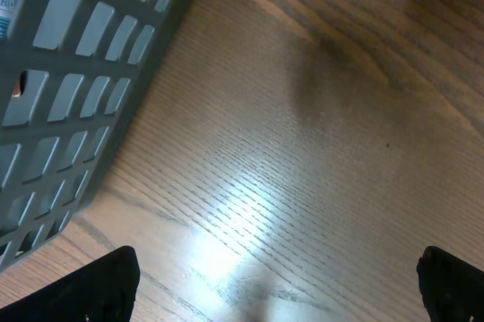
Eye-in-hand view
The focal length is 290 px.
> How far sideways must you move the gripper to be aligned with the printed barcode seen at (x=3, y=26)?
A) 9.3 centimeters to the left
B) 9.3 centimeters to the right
A) 9.3 centimeters to the left
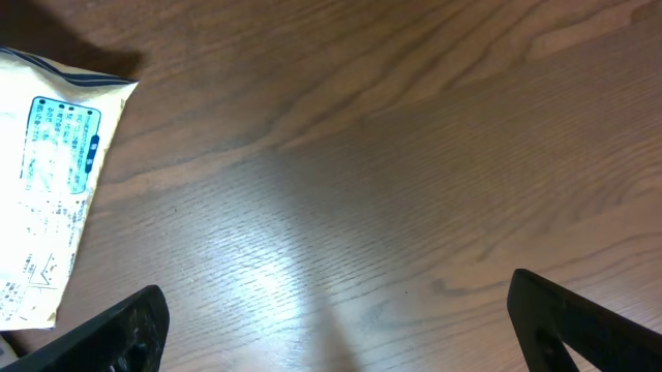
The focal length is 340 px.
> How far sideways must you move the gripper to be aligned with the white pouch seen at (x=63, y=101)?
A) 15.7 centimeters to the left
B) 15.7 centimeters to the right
A) 15.7 centimeters to the left
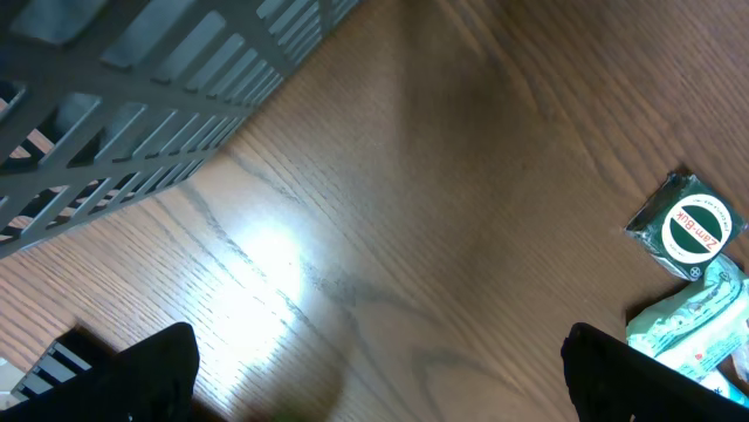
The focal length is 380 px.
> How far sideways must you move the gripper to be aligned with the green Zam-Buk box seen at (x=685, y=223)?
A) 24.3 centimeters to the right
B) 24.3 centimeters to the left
A) 24.3 centimeters to the right
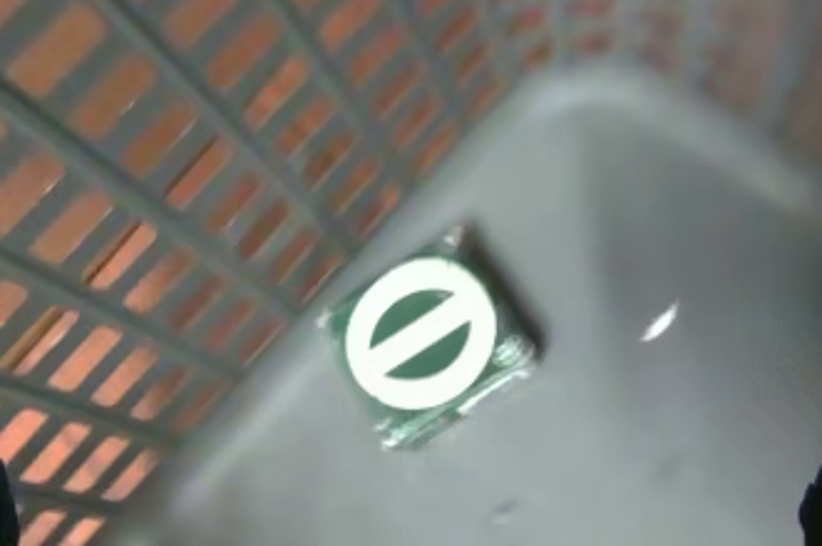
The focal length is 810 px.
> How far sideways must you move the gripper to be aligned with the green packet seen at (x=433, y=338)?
1.1 centimeters to the right.
